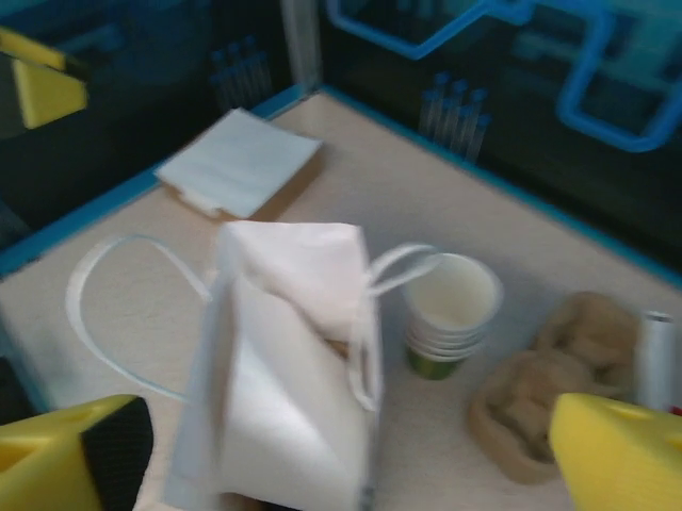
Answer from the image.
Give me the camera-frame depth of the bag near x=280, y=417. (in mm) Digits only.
314
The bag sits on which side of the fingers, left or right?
left
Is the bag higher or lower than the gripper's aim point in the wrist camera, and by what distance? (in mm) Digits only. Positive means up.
-174
